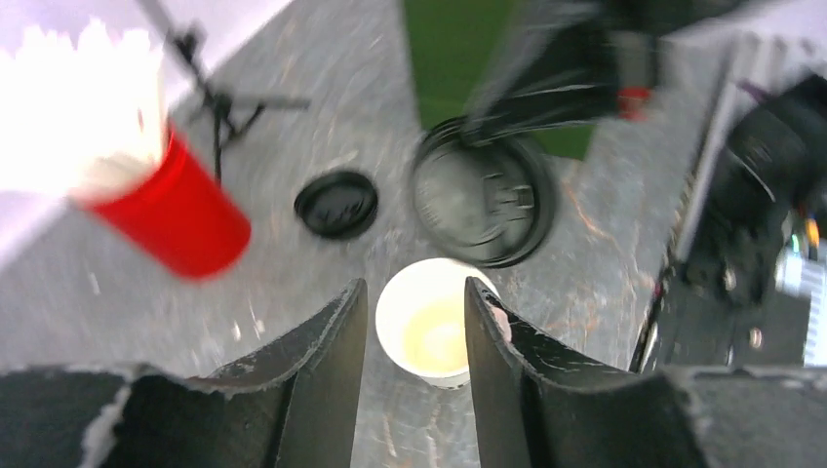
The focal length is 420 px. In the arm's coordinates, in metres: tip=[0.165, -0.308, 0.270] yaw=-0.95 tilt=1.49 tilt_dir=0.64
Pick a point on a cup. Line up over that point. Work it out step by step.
Cup: pixel (429, 282)
Spot straight below the gripper: (480, 425)
Gap right in the image ~ -0.024 m
Gap up in the image ~ 0.087 m
Image right, in the arm's axes = (cos(yaw), sin(yaw)) = (cos(-0.95), sin(-0.95)) = (0.582, -0.813)
Image up, in the arm's axes = (-sin(yaw), cos(yaw)) = (0.813, 0.582)
Move = gap right * image right + gap up * image up = -0.024 * (0.582, -0.813) + 0.087 * (0.813, 0.582) = (0.057, 0.070) m
New position = tip + move = (0.165, -0.308) + (0.057, 0.070) = (0.222, -0.238) m
Length of the move = sqrt(0.057**2 + 0.070**2) = 0.090 m
Lined up before the move (within 0.02 m)? 0.090 >= 0.02, so no
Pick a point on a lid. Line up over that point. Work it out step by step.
Lid: pixel (336, 202)
Spot straight below the gripper: (480, 425)
Gap right in the image ~ -0.139 m
Gap up in the image ~ 0.232 m
Image right, in the arm's axes = (cos(yaw), sin(yaw)) = (cos(-0.95), sin(-0.95)) = (0.582, -0.813)
Image up, in the arm's axes = (-sin(yaw), cos(yaw)) = (0.813, 0.582)
Move = gap right * image right + gap up * image up = -0.139 * (0.582, -0.813) + 0.232 * (0.813, 0.582) = (0.108, 0.248) m
New position = tip + move = (0.165, -0.308) + (0.108, 0.248) = (0.273, -0.060) m
Length of the move = sqrt(0.108**2 + 0.248**2) = 0.270 m
Lined up before the move (within 0.02 m)? 0.270 >= 0.02, so no
